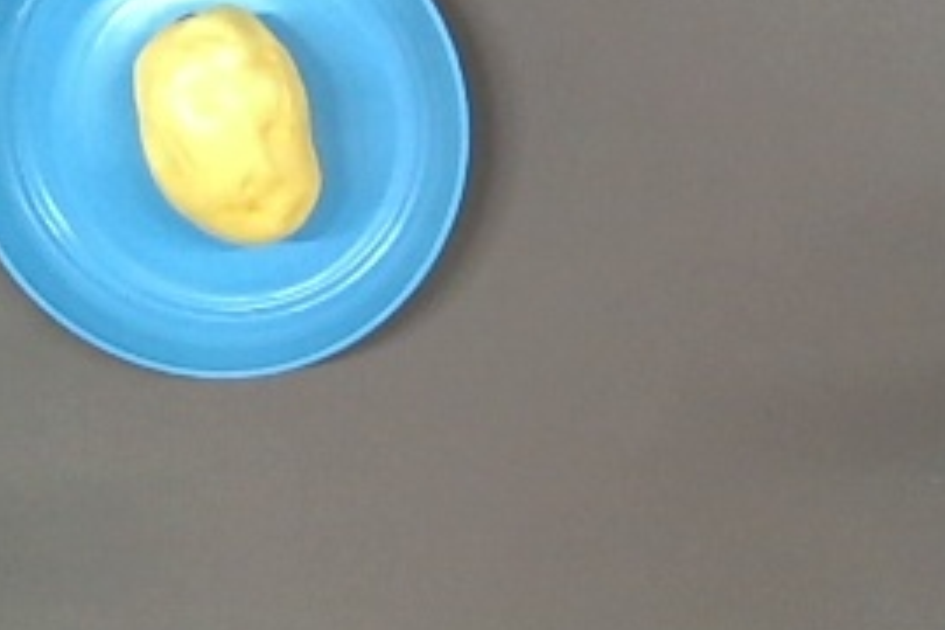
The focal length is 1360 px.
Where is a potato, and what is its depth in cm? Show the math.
Location: (229, 148)
Edges: (205, 11), (246, 242)
Apparent size = √((246 − 205)² + (242 − 11)²) = 235 px
Actual size ≈ 8.7 cm
Depth = focal length × actual size / apparent size = 1360 × 8.7 / 235 = 50.3 cm
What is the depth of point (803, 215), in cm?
55.3
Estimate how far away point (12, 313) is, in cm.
56.2
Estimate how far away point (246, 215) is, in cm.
51.0
